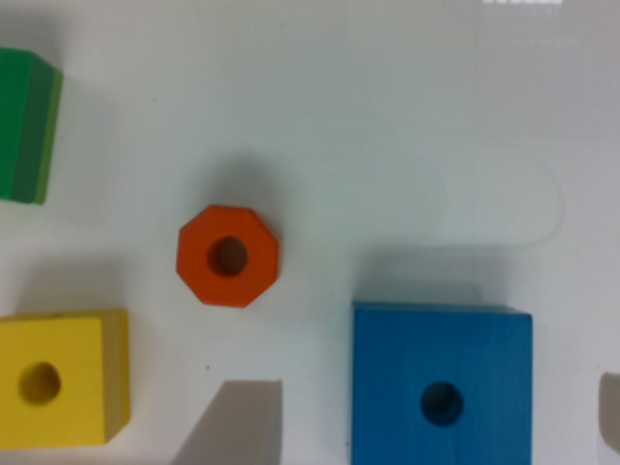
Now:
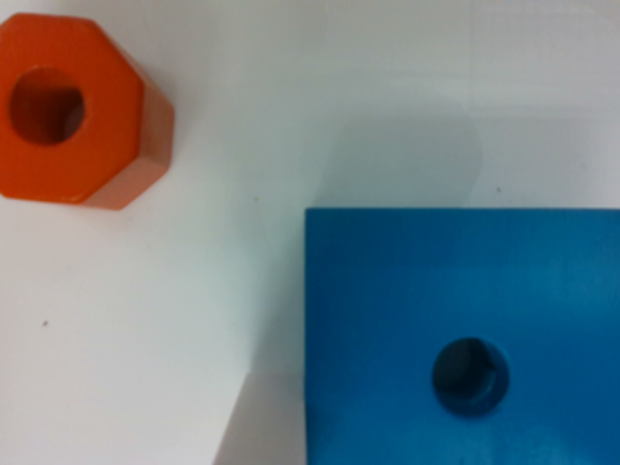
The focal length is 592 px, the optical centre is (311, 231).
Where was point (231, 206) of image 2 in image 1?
[315, 298]
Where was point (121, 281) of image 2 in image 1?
[250, 342]
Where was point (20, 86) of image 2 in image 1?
[211, 243]
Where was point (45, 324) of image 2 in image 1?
[208, 367]
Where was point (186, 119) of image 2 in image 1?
[289, 246]
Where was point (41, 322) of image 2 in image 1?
[205, 366]
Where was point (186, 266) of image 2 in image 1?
[288, 333]
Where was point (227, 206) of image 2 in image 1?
[312, 298]
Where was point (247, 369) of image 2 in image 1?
[324, 394]
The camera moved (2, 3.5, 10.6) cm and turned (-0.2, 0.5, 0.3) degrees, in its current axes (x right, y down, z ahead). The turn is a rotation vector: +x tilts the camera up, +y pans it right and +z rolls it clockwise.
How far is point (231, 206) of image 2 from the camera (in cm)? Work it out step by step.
In image 1: (315, 298)
Lens distortion: small
Corrected for the turn = (315, 298) rotated by (0.2, -0.5, -0.3) degrees = (310, 296)
Disparity in y = 296 − 206 = 90 px
Pixels from centre = 296 − 231 = 65 px
Depth = (focal length × move down − pixels from centre × move ahead) ÷ disparity = (592 × 3.5 − 65 × 10.6) ÷ 90 = (2072 − 689) ÷ 90 = 1383 ÷ 90 = 15.4 cm
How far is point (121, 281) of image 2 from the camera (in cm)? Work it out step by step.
In image 1: (250, 342)
Lens distortion: small
Corrected for the turn = (250, 342) rotated by (0.2, -0.5, -0.3) degrees = (245, 340)
Disparity in x = 245 − 121 = 124 px
Pixels from centre = 245 − 311 = -66 px
Depth = (focal length × move right − pixels from centre × move ahead) ÷ disparity = (592 × 2 − (-66) × 10.6) ÷ 124 = (1184 − (-699.6)) ÷ 124 = 1883.6 ÷ 124 = 15.2 cm
